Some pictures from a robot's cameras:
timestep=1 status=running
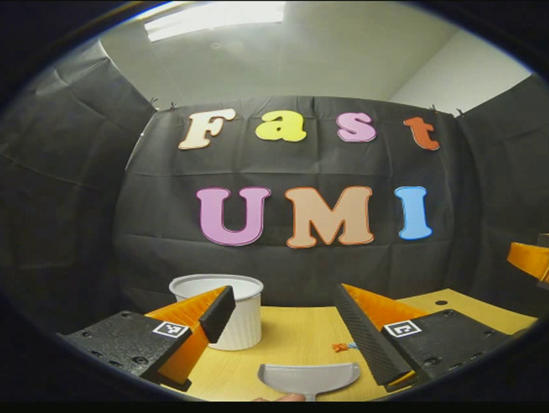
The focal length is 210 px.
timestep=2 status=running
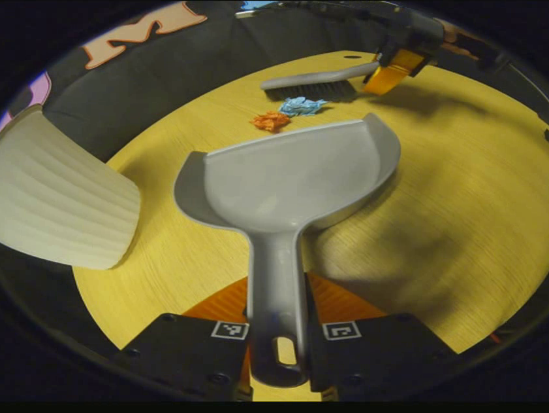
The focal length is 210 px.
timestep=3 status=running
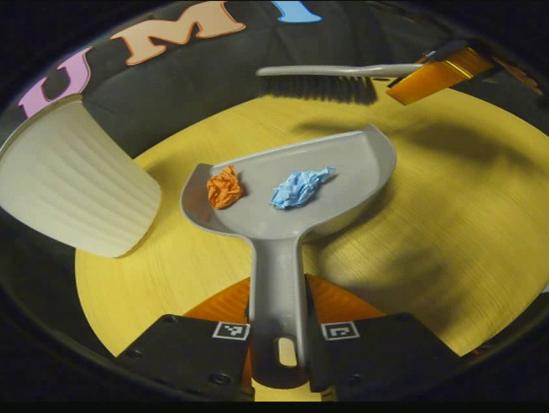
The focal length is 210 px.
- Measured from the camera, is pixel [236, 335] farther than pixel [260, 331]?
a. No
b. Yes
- a.
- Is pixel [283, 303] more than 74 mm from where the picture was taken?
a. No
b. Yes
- b.
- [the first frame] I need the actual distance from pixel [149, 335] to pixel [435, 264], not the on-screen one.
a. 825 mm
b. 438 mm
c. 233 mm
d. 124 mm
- a.
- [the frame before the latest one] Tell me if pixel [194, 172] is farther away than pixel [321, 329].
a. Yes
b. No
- a.
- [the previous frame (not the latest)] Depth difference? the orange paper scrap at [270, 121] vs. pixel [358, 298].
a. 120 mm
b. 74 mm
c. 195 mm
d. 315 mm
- c.
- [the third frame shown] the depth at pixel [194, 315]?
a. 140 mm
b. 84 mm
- b.
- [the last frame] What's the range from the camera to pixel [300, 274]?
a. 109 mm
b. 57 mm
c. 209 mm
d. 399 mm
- a.
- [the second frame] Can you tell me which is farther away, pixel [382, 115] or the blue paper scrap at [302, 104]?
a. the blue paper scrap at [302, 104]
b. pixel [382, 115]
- a.
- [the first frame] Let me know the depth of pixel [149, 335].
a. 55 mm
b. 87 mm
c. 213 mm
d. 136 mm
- a.
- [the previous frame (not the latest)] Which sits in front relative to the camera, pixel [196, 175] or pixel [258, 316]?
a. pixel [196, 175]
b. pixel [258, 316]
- b.
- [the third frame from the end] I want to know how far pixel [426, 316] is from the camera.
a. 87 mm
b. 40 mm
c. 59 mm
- c.
